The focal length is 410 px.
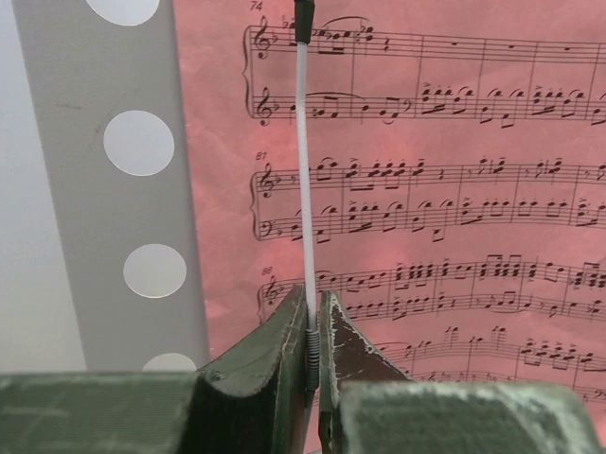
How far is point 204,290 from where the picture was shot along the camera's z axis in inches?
6.26

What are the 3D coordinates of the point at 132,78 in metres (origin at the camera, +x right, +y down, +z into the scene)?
(-0.054, -0.047, 0.133)

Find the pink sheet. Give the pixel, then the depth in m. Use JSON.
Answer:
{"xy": [498, 190], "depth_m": 0.159}

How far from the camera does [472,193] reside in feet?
0.522

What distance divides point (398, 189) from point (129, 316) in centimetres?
11.1

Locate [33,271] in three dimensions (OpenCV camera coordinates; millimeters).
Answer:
(-89, 15, 142)

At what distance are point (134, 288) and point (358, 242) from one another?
84 mm

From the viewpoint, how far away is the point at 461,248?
0.168 metres

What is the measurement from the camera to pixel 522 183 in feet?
0.521

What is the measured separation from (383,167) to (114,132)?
9.3 centimetres

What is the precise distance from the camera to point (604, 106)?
14.7 centimetres

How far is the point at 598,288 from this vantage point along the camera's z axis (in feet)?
0.554

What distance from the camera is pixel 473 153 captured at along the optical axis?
0.503 ft

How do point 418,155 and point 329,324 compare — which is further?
point 418,155

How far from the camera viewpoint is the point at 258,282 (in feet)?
0.528

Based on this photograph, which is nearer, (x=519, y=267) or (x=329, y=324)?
(x=329, y=324)

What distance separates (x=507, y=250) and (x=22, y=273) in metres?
0.184

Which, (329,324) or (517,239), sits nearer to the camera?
(329,324)
